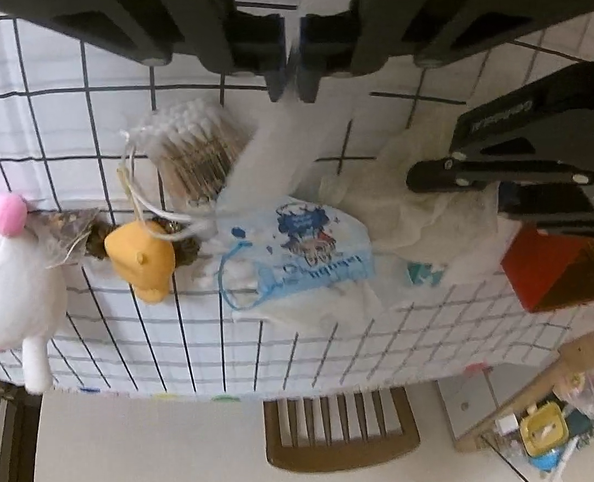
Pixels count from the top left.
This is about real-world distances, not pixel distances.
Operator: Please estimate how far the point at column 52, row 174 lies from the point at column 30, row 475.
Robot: roughly 2.964 metres
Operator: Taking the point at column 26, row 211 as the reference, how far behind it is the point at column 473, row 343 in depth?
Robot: roughly 0.281 metres
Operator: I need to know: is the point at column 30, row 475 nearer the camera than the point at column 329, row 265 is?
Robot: no
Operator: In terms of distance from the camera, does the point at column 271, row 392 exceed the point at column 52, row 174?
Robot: yes
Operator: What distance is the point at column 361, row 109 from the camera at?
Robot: roughly 0.231 metres
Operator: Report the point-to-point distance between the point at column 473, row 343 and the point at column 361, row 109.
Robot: roughly 0.422 metres
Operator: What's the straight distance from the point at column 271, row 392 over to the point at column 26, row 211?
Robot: roughly 0.398 metres
